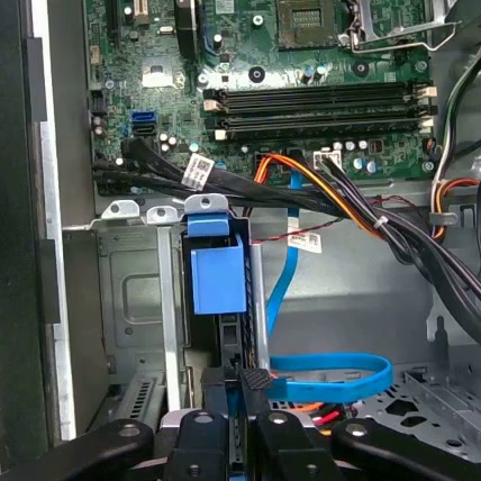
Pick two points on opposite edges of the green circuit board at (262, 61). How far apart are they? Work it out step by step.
Physical size ≈ 24.4 cm
Opposite edges: (88, 61), (428, 61)
Size in pixels = 428 − 88 = 340 px
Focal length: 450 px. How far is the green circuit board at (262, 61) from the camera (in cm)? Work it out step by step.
Distance from the camera = focal length × physical size / size in pixels = 450 × 24.4 / 340 = 32.3 cm
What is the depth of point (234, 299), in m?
0.178
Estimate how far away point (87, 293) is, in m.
0.287
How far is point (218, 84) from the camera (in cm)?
31.9
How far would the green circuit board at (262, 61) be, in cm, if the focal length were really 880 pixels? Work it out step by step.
Distance from the camera = focal length × physical size / size in pixels = 880 × 24.4 / 340 = 63.2 cm
